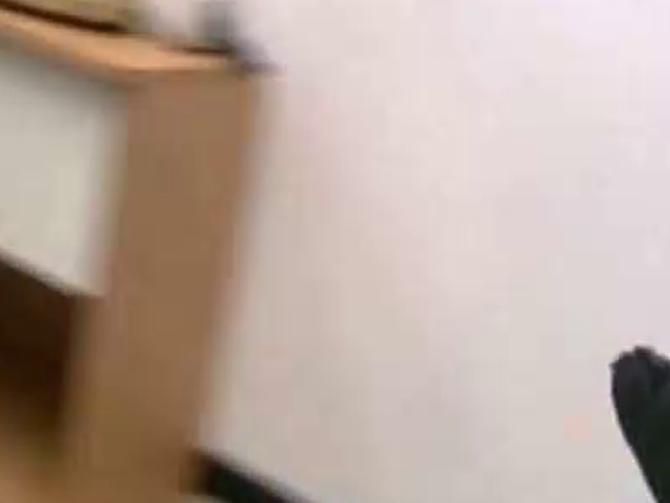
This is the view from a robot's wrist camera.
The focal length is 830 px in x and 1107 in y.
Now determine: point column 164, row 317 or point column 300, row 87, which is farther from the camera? point column 300, row 87
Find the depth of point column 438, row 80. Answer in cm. 99.3
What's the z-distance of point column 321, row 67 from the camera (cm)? 103.2
